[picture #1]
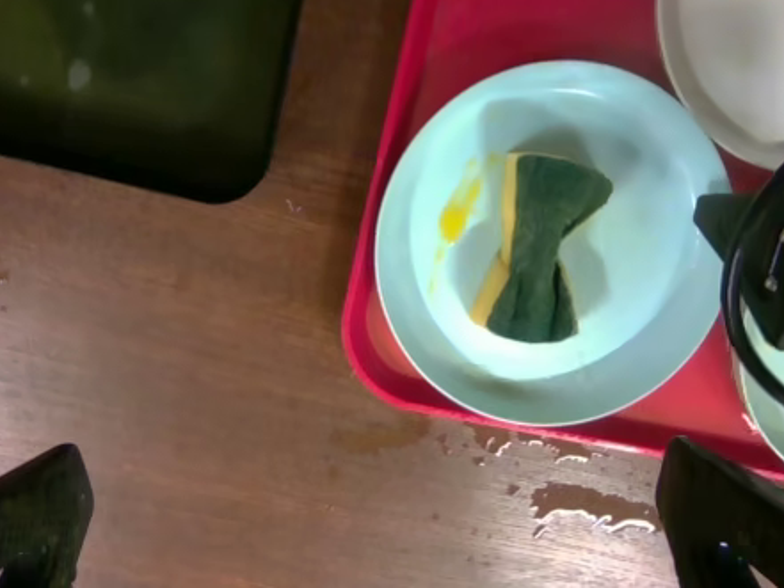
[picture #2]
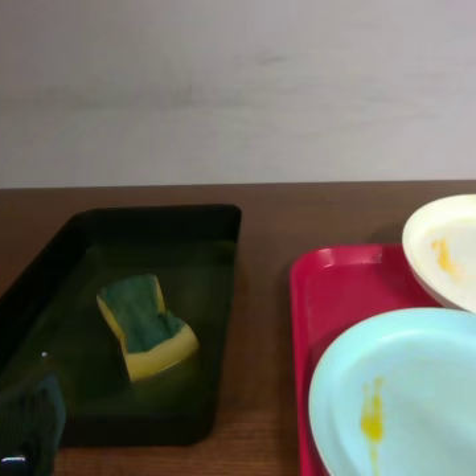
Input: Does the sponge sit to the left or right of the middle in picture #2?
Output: left
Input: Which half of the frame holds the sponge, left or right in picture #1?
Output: right
